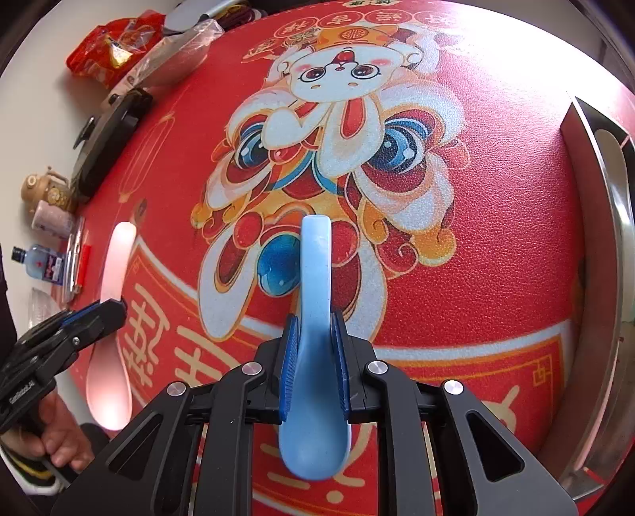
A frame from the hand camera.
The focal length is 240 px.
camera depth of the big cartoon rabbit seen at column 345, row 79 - 175 mm
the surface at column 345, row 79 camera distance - 175 mm
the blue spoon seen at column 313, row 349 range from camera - 115 mm
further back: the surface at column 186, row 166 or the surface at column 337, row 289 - the surface at column 186, row 166
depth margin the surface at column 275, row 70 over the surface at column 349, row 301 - 84 mm
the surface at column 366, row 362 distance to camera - 84 mm
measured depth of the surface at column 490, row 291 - 105 mm
